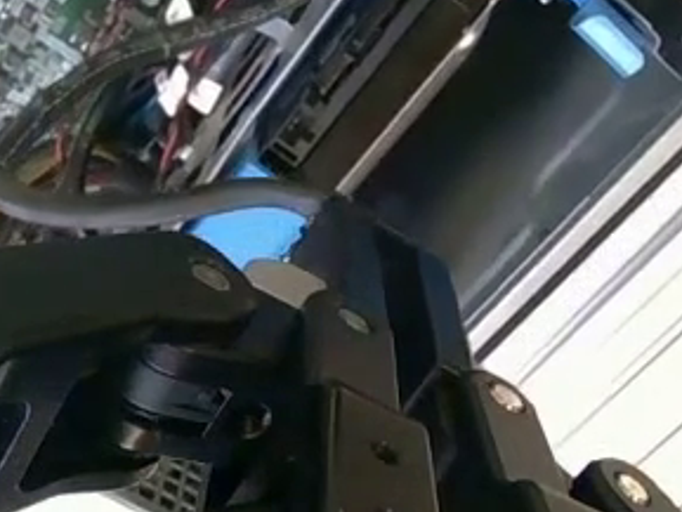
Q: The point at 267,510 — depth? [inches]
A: 3.5 in.
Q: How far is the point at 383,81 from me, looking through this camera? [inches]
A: 8.1 in.
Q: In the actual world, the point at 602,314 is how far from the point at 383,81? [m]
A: 0.232 m.
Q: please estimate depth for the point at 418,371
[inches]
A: 5.1 in.
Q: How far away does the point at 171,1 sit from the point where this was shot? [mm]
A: 326 mm.
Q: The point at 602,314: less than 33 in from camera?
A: Yes.
